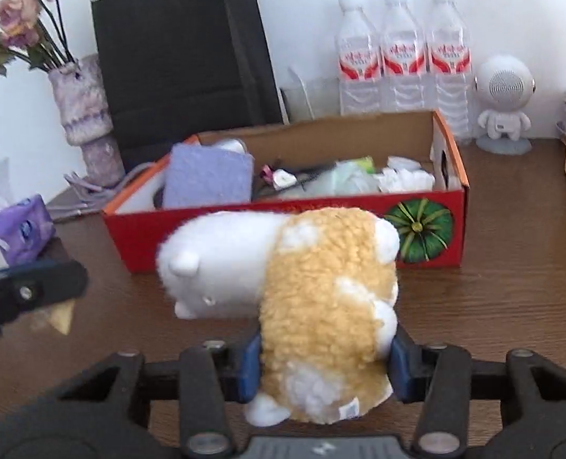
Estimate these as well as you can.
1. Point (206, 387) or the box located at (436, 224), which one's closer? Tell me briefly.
Depth-wise, of the box located at (436, 224) and point (206, 387), the nearer is point (206, 387).
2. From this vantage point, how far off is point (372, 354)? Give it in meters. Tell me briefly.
In camera coordinates, point (372, 354) has a depth of 0.115 m.
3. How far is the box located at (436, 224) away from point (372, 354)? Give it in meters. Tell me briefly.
From the box located at (436, 224) to point (372, 354) it is 0.187 m.
